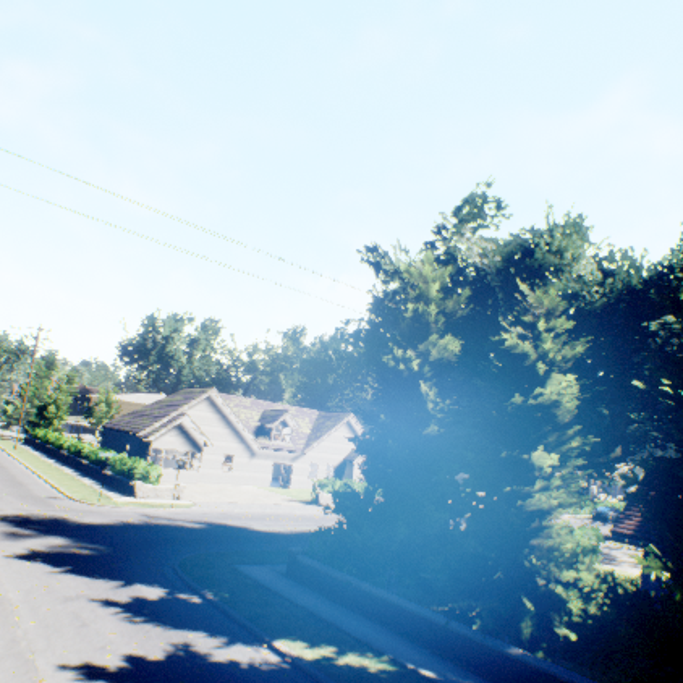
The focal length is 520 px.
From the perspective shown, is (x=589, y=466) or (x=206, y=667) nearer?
(x=206, y=667)

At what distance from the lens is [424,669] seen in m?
10.4

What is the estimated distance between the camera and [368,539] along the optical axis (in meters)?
13.9

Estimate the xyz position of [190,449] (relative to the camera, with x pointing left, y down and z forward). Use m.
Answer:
(11.84, 8.65, 39.98)

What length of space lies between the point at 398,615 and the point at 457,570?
8.05ft

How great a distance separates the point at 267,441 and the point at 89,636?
36.2 meters

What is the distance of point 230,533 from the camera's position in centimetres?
2254

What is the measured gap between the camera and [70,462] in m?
41.4

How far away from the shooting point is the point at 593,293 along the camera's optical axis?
17031 mm

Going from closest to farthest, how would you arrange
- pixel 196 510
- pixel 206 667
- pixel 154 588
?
1. pixel 206 667
2. pixel 154 588
3. pixel 196 510

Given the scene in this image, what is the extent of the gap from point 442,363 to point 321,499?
77.9ft

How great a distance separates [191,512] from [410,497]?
16.0 m

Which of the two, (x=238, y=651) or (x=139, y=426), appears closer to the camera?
(x=238, y=651)

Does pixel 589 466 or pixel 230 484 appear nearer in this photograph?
pixel 589 466

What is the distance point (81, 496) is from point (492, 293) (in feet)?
75.6

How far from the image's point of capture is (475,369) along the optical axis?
1970 centimetres

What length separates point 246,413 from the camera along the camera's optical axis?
48.1 meters

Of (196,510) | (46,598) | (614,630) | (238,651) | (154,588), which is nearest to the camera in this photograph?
(238,651)

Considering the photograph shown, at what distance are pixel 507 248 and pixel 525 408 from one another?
26.9ft

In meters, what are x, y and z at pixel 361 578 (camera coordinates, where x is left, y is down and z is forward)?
(-0.57, 6.80, 14.19)

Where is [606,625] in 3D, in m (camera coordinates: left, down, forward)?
(-8.28, 8.96, 15.48)

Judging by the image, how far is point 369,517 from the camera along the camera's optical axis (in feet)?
48.2

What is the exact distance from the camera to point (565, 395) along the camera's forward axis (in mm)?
12403
